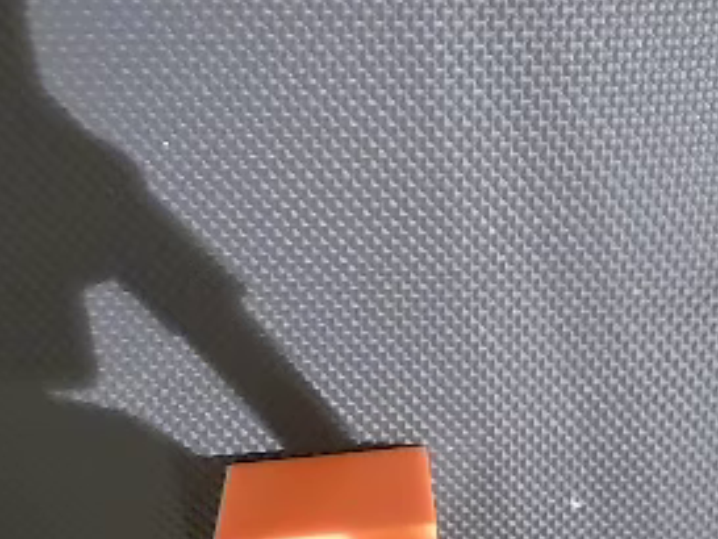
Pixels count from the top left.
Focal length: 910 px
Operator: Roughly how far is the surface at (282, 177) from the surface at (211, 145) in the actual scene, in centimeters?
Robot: 0.5 cm.
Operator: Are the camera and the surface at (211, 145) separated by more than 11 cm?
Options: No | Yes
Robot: No
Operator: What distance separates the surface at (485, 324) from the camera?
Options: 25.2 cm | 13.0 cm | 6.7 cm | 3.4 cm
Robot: 6.7 cm
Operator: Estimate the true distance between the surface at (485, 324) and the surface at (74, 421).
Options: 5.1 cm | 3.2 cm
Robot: 3.2 cm
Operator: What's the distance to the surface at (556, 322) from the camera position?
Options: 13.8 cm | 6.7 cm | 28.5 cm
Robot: 6.7 cm
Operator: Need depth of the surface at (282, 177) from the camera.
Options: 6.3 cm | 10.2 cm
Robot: 6.3 cm
